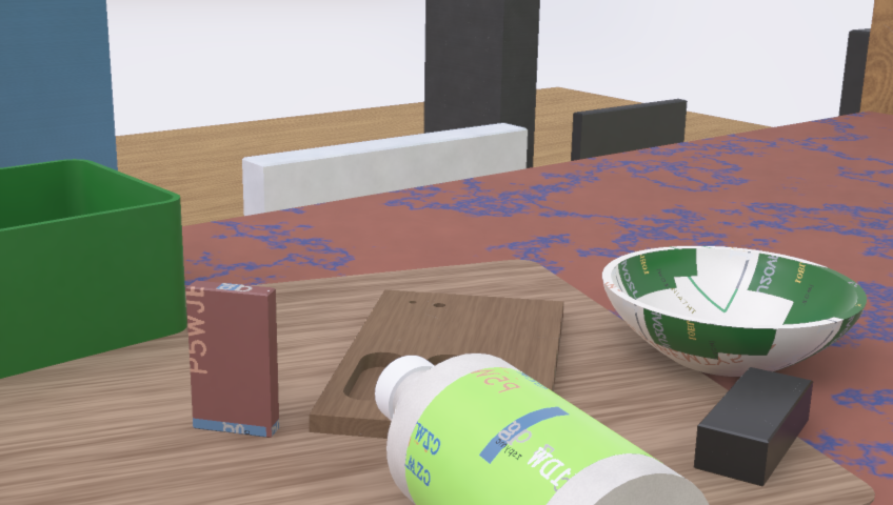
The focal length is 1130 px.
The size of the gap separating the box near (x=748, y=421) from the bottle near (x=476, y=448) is 3.0 in.
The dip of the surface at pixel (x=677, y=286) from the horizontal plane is 48 deg.
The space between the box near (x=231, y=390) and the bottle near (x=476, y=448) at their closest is 2.1 in.
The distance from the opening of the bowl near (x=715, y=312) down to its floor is 1.4 in.
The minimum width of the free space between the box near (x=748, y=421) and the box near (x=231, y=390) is 7.5 in.
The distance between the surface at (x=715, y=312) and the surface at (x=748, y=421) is 6.9 in.
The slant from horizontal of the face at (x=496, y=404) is 18 deg.
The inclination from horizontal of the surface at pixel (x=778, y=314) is 41 deg.
